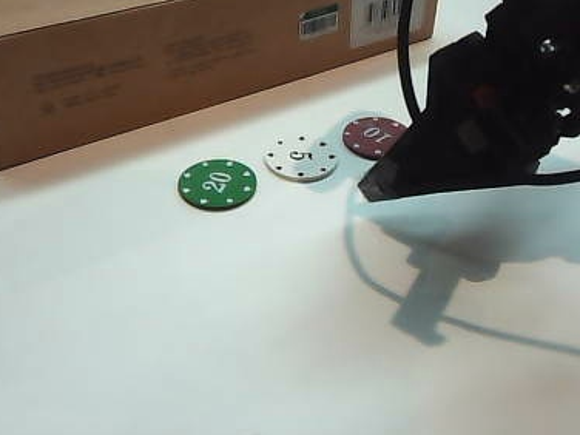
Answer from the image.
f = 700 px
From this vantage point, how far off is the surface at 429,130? 28.0 cm
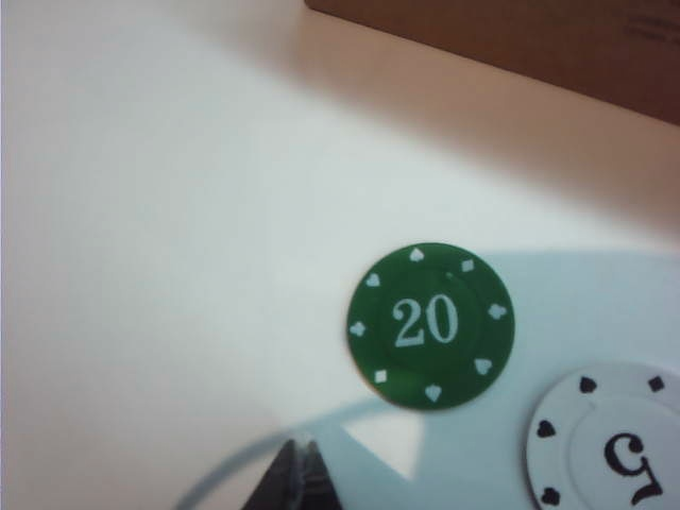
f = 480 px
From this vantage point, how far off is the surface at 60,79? 18.7 cm
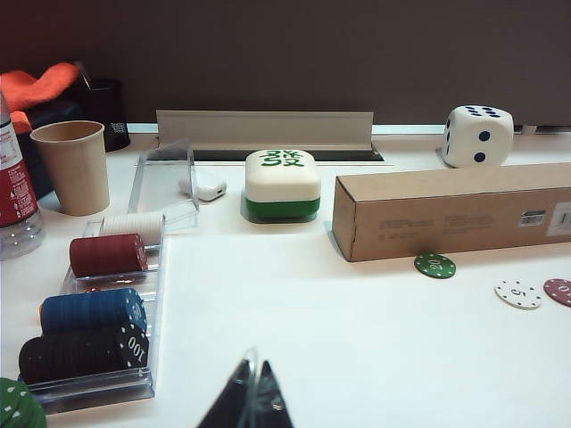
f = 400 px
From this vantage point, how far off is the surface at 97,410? 25.7 cm
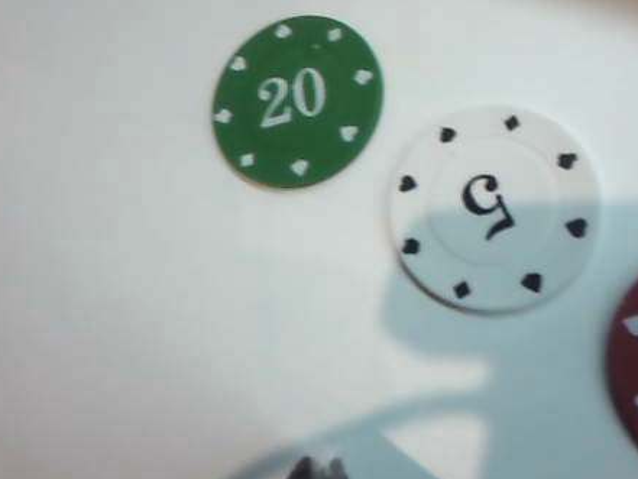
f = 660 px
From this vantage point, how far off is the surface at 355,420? 12.2 cm
